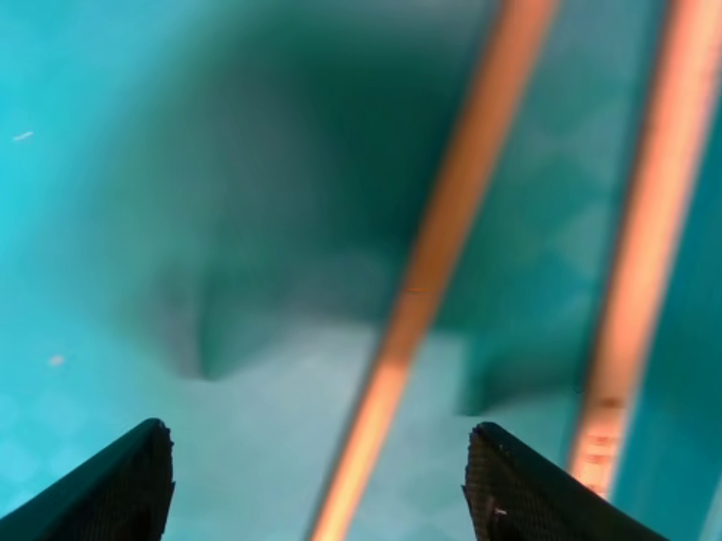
Ranking the spot at pixel x=647, y=466 and the spot at pixel x=721, y=211 by distance from the camera, which comes out farther? The spot at pixel x=647, y=466.
Is the spot at pixel x=68, y=493 nearer than 0.12 m to the camera or not? Yep.
how far the spot at pixel x=516, y=398 from the spot at pixel x=721, y=211 0.05 m.
Find the distance between the spot at pixel x=357, y=170 and the camera. 0.09 m.
Is the spot at pixel x=578, y=44 more than 0.19 m from where the picture was taken? Nope.
What is the distance between the camera and the spot at pixel x=516, y=398? 0.11 m.
